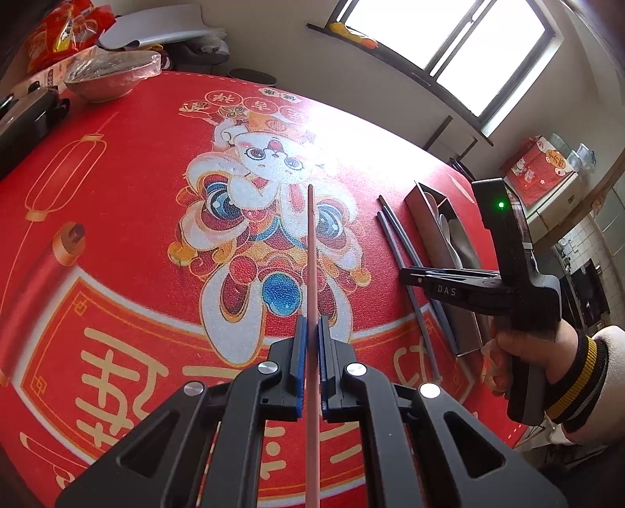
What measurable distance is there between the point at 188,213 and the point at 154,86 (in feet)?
1.211

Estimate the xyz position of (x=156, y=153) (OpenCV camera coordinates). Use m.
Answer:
(-0.182, -0.126, 0.221)

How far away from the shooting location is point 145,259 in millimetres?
161

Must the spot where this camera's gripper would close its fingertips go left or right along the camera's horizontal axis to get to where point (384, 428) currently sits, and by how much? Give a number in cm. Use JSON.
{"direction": "right", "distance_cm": 2.0}

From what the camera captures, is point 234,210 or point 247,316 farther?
point 234,210

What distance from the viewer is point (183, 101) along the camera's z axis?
0.983 feet

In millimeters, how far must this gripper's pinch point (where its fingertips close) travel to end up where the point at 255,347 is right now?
61

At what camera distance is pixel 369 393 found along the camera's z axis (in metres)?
0.066

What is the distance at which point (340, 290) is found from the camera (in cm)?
22.4

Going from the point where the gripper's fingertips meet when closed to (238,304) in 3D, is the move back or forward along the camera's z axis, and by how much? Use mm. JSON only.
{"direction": "forward", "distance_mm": 47}

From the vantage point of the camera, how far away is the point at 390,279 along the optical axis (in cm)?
26.1

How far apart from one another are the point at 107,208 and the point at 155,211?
5.4 centimetres

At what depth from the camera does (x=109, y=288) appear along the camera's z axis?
13.5 centimetres

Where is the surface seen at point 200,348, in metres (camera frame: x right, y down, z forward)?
(-0.077, 0.062, 0.148)

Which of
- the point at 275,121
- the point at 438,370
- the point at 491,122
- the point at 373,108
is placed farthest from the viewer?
the point at 491,122

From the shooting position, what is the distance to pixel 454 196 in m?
0.531

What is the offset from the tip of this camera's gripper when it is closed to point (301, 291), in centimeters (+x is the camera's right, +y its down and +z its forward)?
(-0.7, -0.7, 7.7)

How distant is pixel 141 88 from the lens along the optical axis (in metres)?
0.285

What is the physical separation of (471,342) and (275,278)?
0.232 metres

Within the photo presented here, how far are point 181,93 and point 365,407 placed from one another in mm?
498

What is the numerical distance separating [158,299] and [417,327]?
251mm

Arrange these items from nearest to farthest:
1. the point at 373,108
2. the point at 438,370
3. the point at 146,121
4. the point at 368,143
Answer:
the point at 438,370 < the point at 146,121 < the point at 368,143 < the point at 373,108

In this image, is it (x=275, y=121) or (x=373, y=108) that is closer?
(x=275, y=121)

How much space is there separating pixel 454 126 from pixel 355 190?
151.1 centimetres

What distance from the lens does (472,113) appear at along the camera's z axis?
126.3cm

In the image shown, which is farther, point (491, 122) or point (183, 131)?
point (491, 122)

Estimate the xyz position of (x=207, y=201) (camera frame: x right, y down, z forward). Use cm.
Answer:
(-10.1, -5.7, 21.7)
